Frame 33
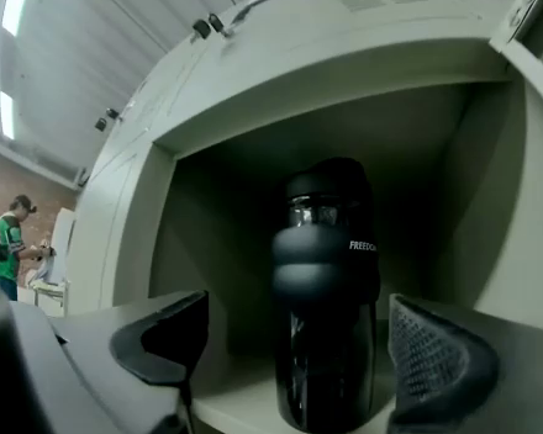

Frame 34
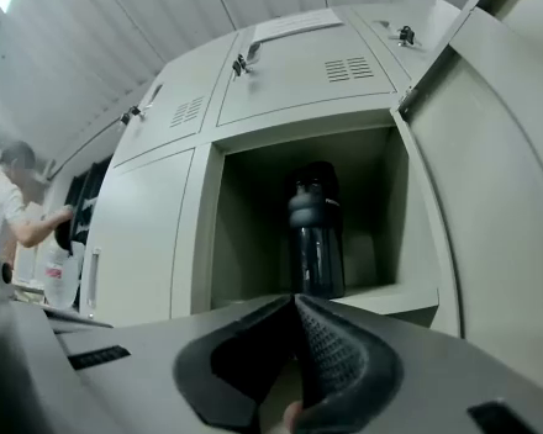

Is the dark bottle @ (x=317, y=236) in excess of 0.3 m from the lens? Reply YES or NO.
NO
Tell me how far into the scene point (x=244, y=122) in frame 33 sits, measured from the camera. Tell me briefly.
Maybe 0.122 m.
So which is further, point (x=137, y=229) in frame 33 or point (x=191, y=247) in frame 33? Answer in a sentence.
My answer is point (x=191, y=247) in frame 33.
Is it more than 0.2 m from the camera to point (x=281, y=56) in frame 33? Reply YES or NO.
NO
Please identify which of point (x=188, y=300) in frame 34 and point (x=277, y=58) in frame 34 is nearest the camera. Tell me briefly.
Closer: point (x=188, y=300) in frame 34
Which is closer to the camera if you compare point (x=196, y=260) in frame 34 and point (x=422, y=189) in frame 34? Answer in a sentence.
The closer one is point (x=422, y=189) in frame 34.
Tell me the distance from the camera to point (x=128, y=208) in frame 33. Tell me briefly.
About 0.131 m.
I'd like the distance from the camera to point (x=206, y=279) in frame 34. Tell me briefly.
Looks like 0.215 m.
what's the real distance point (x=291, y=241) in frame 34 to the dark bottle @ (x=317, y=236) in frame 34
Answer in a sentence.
That's roughly 0.039 m.
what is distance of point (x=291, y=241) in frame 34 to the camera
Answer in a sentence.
It's about 0.265 m away.
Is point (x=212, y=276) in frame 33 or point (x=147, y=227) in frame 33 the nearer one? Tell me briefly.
Point (x=147, y=227) in frame 33, by the look of it.
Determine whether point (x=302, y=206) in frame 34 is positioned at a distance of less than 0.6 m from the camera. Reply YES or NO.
YES
